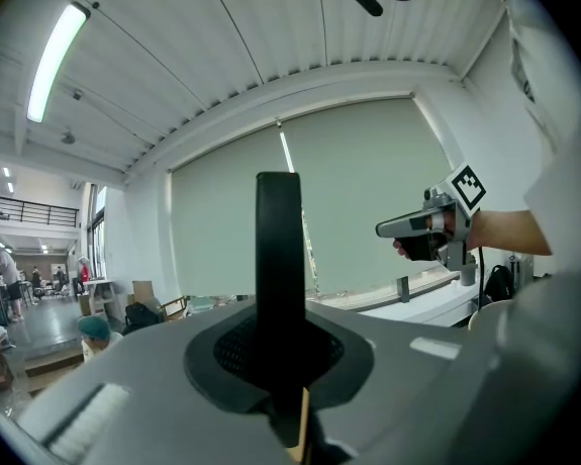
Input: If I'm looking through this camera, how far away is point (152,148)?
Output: 1.56 meters
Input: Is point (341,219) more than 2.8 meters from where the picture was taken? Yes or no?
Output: No
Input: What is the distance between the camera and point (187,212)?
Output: 1.71 meters
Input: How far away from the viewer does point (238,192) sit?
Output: 1.58 meters
